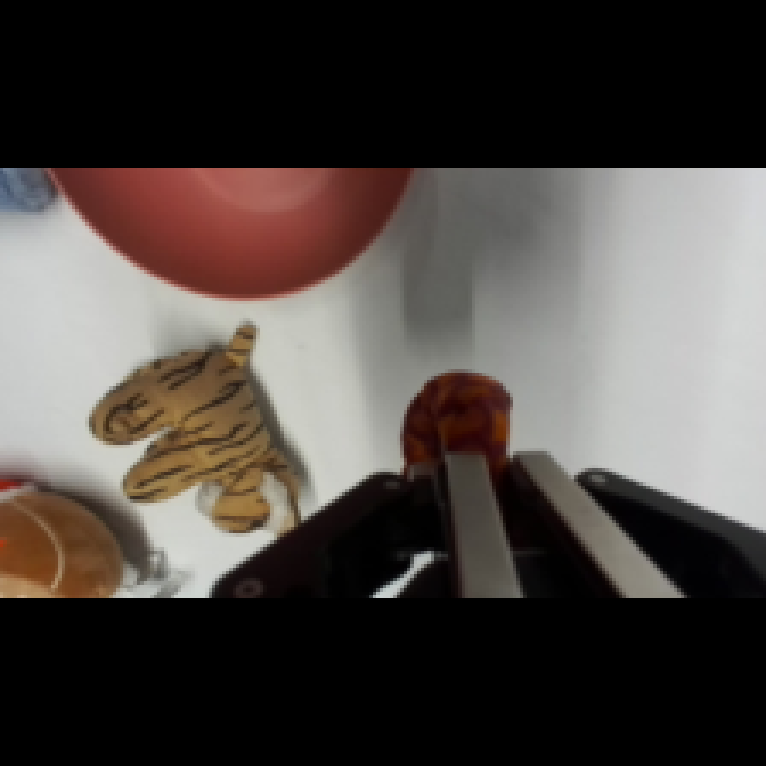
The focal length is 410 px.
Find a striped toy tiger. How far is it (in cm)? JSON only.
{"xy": [193, 429], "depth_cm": 23.0}
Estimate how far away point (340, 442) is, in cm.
29.1
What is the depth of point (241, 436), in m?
0.245
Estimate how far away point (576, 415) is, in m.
0.279
